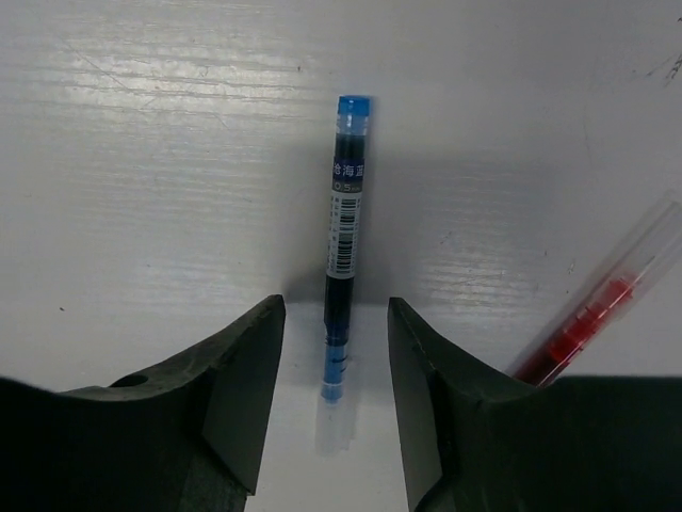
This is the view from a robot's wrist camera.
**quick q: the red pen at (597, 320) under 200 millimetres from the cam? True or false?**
true

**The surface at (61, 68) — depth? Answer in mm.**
Approximately 125 millimetres.

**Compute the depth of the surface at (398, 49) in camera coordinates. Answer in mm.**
Its depth is about 121 millimetres.

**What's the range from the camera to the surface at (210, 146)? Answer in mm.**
Its depth is about 133 millimetres.

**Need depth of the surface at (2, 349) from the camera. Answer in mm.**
It's roughly 167 millimetres from the lens.

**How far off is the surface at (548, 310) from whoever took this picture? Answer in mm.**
Looks like 154 millimetres.

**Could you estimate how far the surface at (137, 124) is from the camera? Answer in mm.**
Looks like 131 millimetres.

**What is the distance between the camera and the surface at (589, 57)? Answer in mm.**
Somewhere near 121 millimetres.

